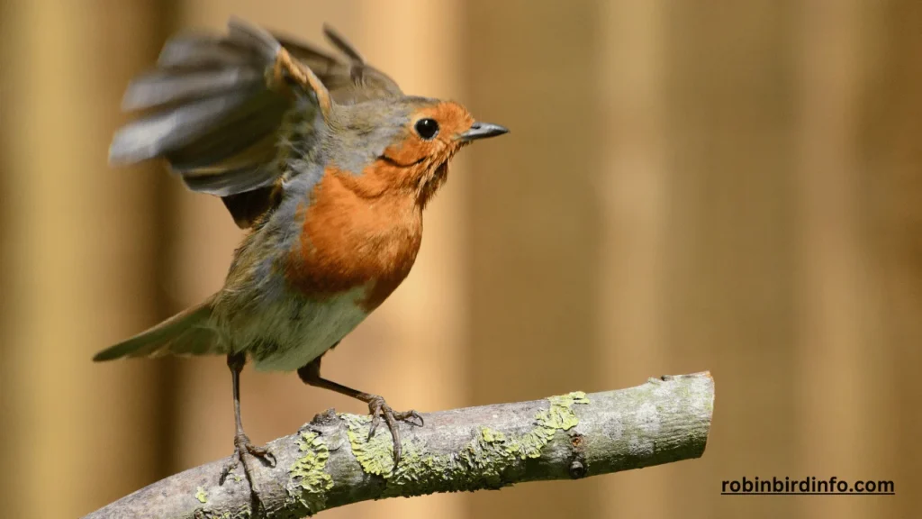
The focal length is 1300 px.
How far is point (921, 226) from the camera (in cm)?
40.0
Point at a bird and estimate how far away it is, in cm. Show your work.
Position in the image: (293, 197)
Edges: (252, 486), (281, 35)
Size in the image = √((281 - 252)² + (486 - 35)²) = 452 px
Real size ≈ 12.9 cm
Distance from the camera = focal length × real size / size in the image = 1300 × 12.9 / 452 = 37.1 cm
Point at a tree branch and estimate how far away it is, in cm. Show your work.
Position in the image: (447, 455)
Edges: (91, 515), (709, 414)
Size in the image = √((709 - 91)² + (515 - 414)²) = 626 px
Real size ≈ 15.8 cm
Distance from the camera = focal length × real size / size in the image = 1300 × 15.8 / 626 = 32.8 cm
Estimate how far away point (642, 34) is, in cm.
41.5
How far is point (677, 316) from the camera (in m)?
0.415
